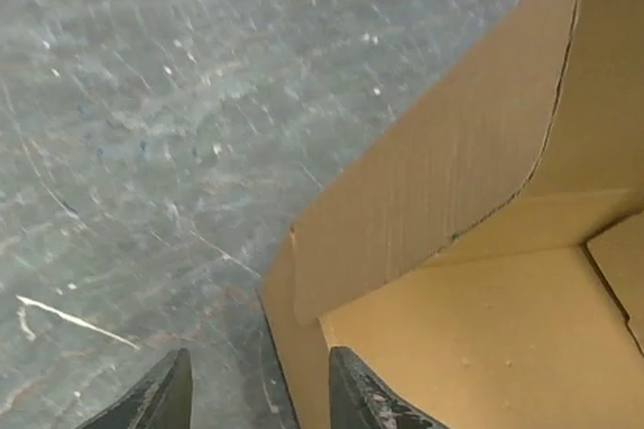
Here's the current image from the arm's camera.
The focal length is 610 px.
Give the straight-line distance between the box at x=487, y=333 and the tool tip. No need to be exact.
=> It's 0.26 m.
